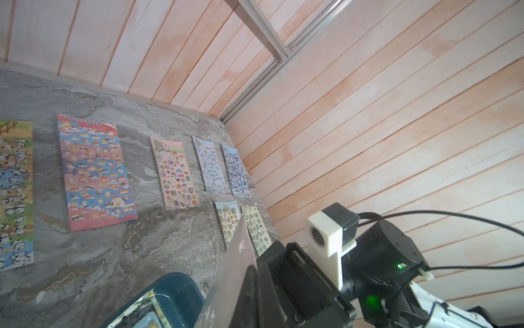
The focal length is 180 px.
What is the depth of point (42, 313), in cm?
22.9
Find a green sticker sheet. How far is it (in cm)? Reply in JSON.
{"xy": [259, 234], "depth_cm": 63.2}
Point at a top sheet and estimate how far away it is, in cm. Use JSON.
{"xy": [101, 205], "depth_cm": 32.9}
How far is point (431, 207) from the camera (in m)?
0.566
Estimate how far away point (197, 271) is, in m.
0.406
